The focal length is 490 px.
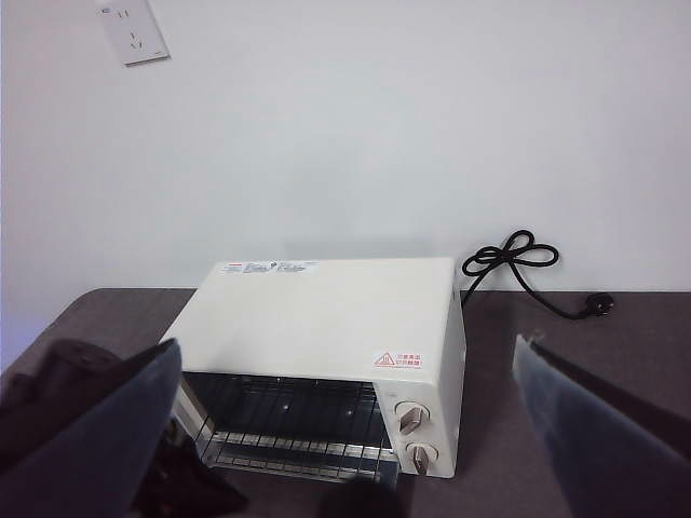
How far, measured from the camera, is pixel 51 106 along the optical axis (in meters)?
0.809

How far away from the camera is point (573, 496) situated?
0.106 m

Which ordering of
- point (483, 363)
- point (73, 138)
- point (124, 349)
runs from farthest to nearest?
point (124, 349) → point (73, 138) → point (483, 363)

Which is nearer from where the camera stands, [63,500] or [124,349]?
[63,500]

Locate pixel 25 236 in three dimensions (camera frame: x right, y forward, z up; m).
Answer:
(-0.691, 1.028, 0.043)

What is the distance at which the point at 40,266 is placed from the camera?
107.8 centimetres

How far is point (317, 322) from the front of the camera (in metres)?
0.579

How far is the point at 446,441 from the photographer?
1.744 ft

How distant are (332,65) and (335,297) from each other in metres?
0.320

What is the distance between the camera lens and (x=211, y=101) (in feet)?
2.436

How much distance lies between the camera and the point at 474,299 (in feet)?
2.787

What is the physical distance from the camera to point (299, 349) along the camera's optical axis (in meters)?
0.547

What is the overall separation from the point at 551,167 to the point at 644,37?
0.190 m

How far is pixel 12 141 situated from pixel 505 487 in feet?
3.195

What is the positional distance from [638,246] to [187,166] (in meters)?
0.733

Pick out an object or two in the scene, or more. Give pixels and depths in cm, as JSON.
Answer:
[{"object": "oven", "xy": [324, 313], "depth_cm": 58.9}]

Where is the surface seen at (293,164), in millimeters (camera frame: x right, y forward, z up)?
(-98, 782, 150)

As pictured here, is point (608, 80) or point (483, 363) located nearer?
point (608, 80)
